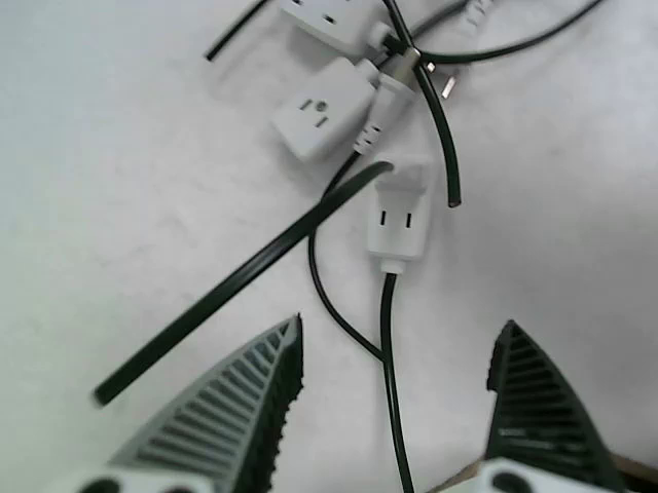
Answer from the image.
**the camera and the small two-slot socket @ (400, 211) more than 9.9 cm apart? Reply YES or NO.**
YES

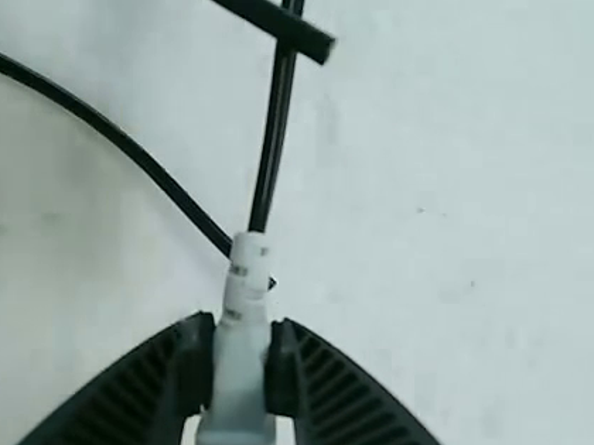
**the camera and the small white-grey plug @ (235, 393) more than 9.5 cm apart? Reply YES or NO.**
YES

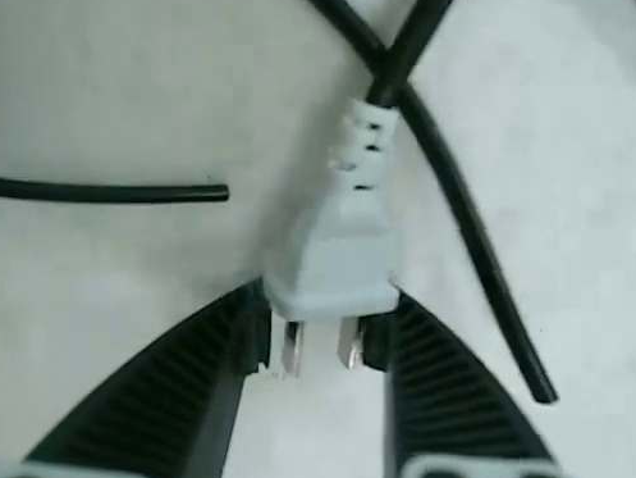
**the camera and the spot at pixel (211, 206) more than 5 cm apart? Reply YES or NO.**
YES

